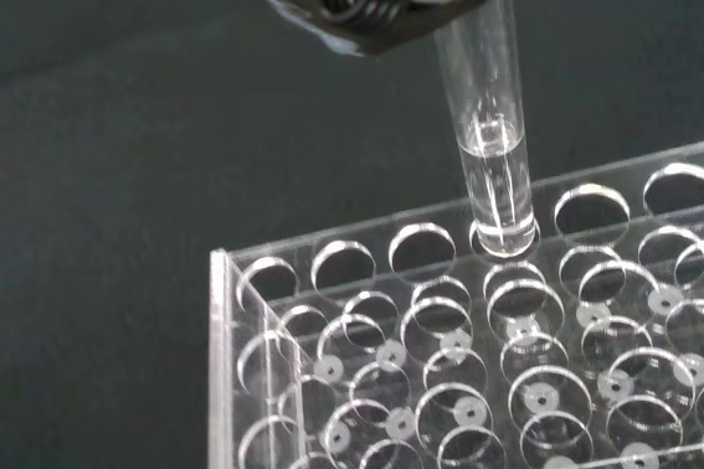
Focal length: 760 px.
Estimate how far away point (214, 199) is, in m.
0.35
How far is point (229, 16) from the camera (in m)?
0.42
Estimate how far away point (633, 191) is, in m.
0.21
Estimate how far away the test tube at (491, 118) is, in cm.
17.1
